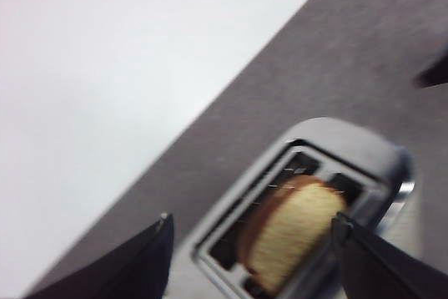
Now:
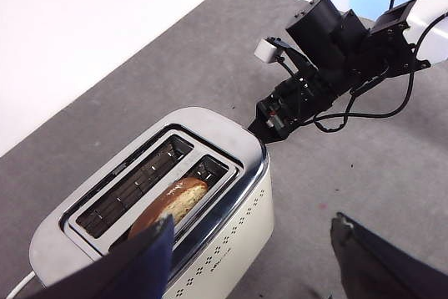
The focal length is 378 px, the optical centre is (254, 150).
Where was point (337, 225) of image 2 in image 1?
on the gripper
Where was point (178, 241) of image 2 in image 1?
[316, 279]
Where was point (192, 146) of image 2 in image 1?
[320, 163]
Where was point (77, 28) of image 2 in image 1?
[193, 47]
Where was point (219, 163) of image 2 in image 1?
[354, 182]
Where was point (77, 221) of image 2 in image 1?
[207, 252]
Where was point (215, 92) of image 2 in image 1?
[335, 91]
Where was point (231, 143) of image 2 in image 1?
[366, 156]
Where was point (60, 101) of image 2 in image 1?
[184, 119]
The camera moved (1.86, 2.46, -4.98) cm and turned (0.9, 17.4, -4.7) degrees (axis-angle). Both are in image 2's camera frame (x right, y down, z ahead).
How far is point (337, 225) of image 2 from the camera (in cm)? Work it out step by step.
Match in image 1: it moves with the camera, so can't triangulate
Estimated depth ~ 12.5 cm
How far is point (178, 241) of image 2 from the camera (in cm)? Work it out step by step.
Match in image 1: (316, 279)
Lens distortion: small
Without the rotation = (316, 279) rotated by (-0.9, -17.4, 4.7) degrees = (189, 286)
Disparity in y = 286 - 241 = 45 px
Pixels from centre = 286 - 150 = 136 px
Depth = (focal length * move down - pixels from centre * move ahead) / disparity = (378 * 2.46 - 136 * (-4.98)) / 45 = (929.88 - (-677.28)) / 45 = 1607.16 / 45 = 35.7 cm
